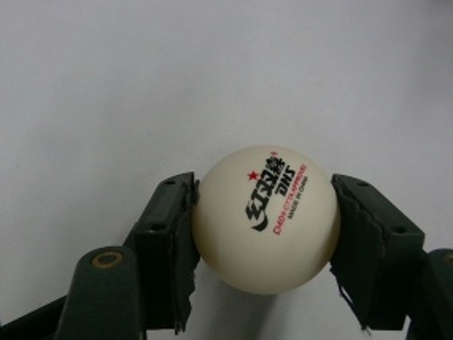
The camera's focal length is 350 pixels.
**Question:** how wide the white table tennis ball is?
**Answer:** Roughly 34mm.

